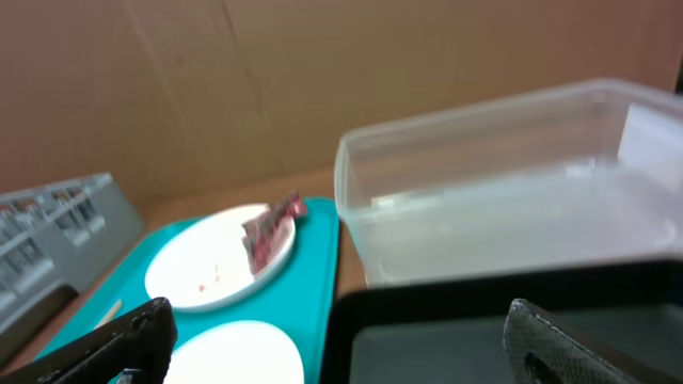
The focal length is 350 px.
depth reading for the surface at 439,77	22.0 inches
the plate seen at 208,271 distance from the black tray seen at 427,331	10.5 inches
the plate seen at 208,271 depth	16.4 inches
sensor-to-black tray seen at 427,331 distance	11.1 inches
lens-to-surface at 194,31 distance	20.9 inches
depth reading for the surface at 145,181	26.2 inches
the surface at 194,31 ↔ the surface at 439,77 distance	15.4 inches
